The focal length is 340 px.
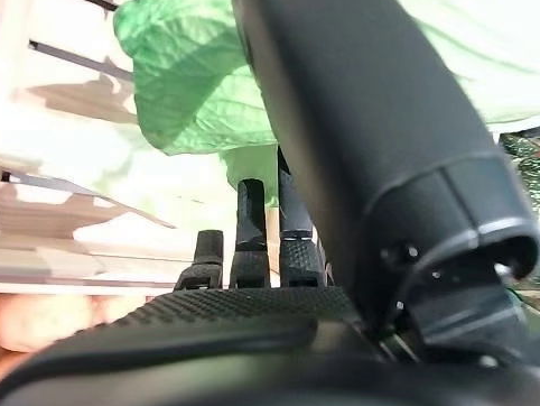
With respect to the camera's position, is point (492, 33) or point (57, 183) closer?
point (492, 33)

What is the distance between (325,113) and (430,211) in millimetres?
25

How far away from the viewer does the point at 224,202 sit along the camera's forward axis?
0.48m

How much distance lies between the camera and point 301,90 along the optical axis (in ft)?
0.21

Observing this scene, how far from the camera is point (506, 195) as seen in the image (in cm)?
5.1

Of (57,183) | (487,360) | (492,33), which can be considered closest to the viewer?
(487,360)

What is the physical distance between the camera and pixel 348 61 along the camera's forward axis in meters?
0.06

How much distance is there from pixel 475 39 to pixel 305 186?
0.07 m

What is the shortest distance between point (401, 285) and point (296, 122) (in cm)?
3.6

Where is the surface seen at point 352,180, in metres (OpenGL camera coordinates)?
(0.014, 0.004, -0.057)

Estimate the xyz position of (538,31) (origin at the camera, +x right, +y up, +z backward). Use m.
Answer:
(0.075, 0.048, -0.091)

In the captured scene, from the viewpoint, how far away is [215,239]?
0.453 ft

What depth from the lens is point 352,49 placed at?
62 millimetres

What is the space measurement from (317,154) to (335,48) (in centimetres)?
2.0

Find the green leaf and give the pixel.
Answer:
(189, 79)

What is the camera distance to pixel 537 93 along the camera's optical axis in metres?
0.10

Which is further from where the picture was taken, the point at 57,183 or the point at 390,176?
the point at 57,183

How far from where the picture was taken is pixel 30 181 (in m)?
0.38
